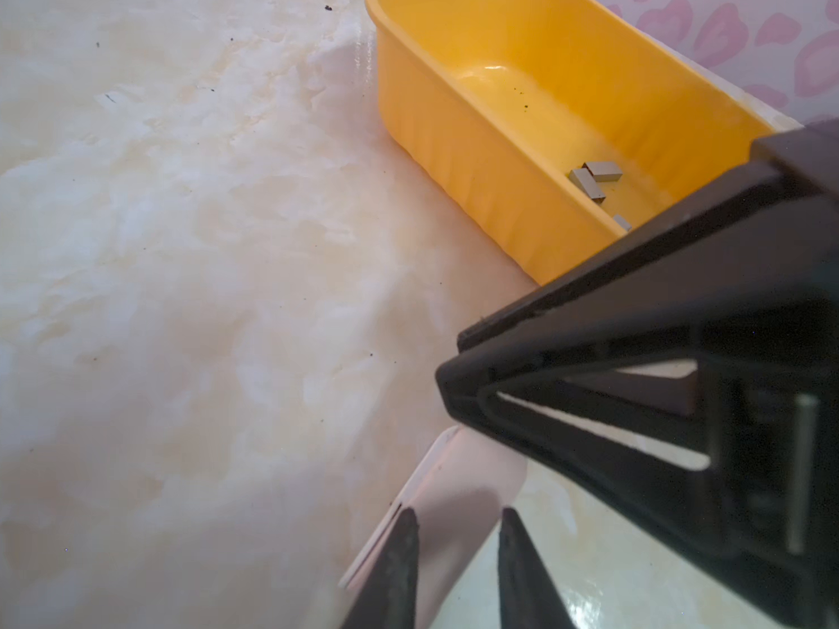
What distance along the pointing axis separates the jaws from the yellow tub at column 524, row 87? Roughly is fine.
About 28 cm along the axis.
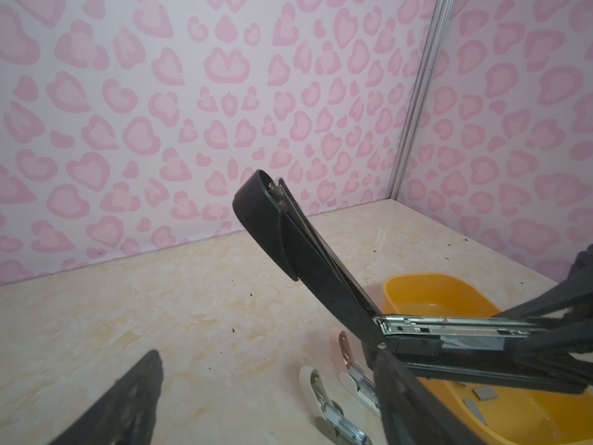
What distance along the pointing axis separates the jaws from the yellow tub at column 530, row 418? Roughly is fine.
About 11 cm along the axis.
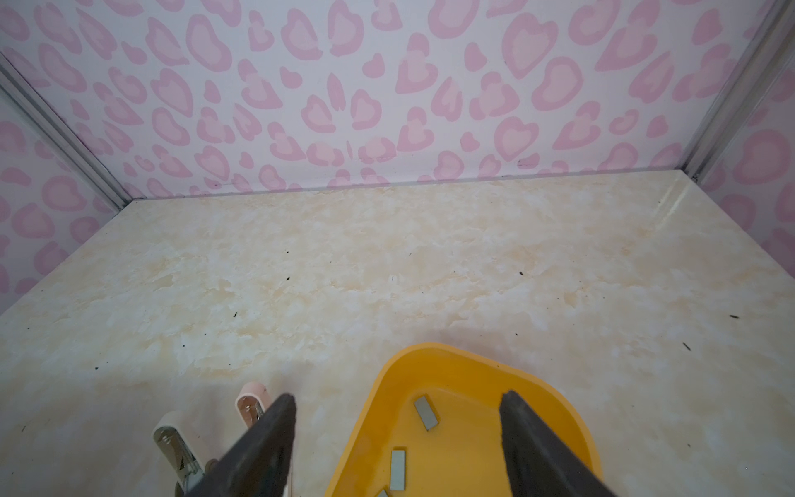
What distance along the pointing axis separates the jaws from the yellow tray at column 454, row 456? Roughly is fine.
About 8 cm along the axis.
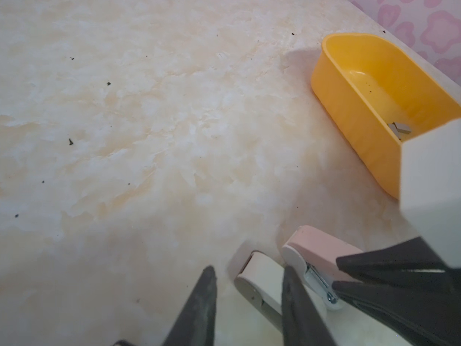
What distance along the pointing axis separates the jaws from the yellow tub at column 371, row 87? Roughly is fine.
About 35 cm along the axis.
